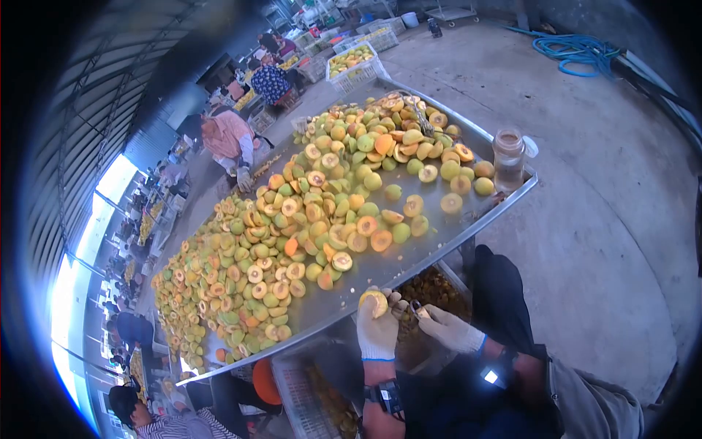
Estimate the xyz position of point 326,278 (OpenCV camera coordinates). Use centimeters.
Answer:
(-13.8, 15.8, 66.6)

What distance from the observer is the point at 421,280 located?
3.001ft

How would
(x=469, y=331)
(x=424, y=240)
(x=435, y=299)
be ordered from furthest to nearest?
1. (x=435, y=299)
2. (x=424, y=240)
3. (x=469, y=331)

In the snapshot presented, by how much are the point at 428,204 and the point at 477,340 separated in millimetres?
435

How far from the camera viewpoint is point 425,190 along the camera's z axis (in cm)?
71.9

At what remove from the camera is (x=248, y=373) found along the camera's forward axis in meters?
0.914

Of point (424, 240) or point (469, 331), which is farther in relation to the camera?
point (424, 240)

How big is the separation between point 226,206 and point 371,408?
1308 mm

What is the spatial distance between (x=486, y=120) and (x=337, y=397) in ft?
6.117

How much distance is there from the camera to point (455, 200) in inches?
23.75

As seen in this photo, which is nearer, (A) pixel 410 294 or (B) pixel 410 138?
(B) pixel 410 138

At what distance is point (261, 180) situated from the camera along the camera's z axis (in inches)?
52.60

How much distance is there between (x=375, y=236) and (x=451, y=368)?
1.394 feet

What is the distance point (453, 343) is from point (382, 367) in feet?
0.488

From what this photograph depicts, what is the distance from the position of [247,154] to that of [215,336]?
3.790 feet

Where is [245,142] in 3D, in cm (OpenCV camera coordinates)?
(-87.4, -57.8, 130.6)

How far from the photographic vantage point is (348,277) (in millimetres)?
701

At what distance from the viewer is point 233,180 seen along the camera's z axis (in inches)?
59.25

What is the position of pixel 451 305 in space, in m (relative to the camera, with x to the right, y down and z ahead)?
(0.296, 0.292, 0.765)

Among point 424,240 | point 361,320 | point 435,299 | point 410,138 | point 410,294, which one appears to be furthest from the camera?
point 410,294

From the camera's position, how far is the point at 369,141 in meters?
0.775

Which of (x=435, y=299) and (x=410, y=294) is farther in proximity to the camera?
(x=410, y=294)

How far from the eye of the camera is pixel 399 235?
2.130 feet
